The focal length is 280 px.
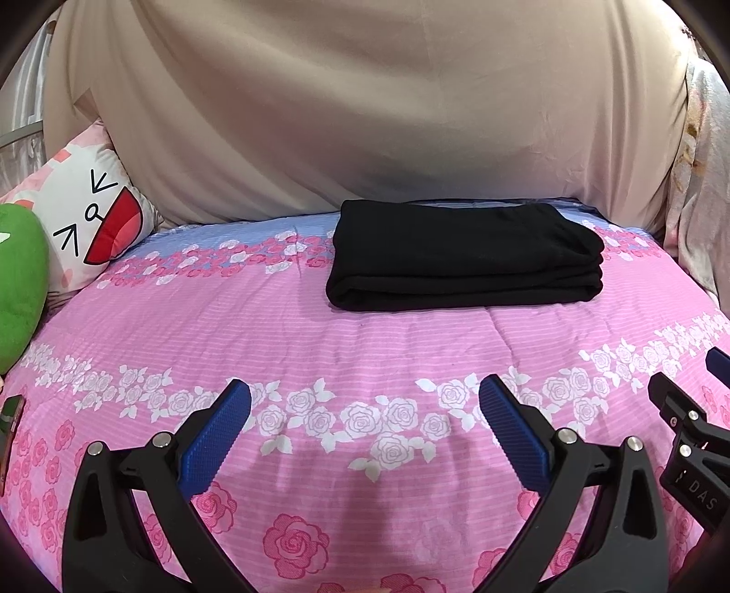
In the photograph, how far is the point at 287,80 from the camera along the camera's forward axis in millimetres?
299

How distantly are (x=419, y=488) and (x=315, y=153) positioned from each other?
0.44m

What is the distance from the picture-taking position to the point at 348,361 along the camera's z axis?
204 millimetres

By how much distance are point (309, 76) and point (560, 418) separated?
466 mm

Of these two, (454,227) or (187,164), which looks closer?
(454,227)

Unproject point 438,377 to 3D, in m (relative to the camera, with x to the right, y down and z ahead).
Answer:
(0.052, 0.055, 0.186)

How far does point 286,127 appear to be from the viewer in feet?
1.17

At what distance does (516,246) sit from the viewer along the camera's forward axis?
0.841ft

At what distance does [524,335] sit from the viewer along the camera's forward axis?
0.21 metres

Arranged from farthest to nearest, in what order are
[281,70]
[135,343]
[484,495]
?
[281,70] > [135,343] > [484,495]

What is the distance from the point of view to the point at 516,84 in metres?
0.28

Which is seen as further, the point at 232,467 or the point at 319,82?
the point at 319,82

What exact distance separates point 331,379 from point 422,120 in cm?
36.6

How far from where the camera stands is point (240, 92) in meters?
0.31

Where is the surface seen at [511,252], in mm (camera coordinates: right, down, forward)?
(144, -44, 245)

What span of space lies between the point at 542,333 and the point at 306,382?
0.20 m

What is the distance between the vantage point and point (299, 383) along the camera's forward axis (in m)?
0.19

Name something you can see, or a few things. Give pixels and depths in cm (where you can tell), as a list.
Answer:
- white cartoon-face cushion [91,224]
- green plush [18,283]
- pink rose-print bed cover [365,347]: 21.6 cm
- tan sheet [365,114]: 33.9 cm
